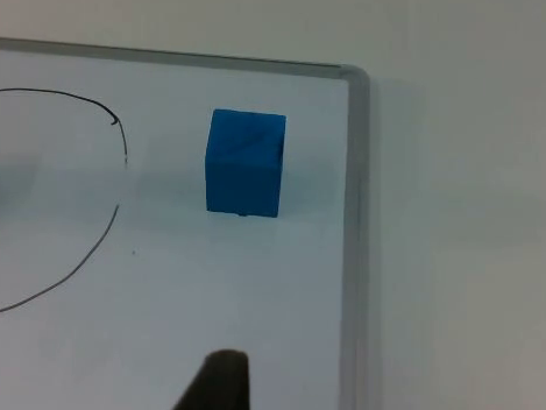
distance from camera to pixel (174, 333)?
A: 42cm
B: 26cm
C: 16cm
A
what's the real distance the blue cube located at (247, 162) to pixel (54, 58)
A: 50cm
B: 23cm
B
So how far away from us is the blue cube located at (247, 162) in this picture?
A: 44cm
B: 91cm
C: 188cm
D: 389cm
A
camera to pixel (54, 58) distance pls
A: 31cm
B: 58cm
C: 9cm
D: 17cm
B
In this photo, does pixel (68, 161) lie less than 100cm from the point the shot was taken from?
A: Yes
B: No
A
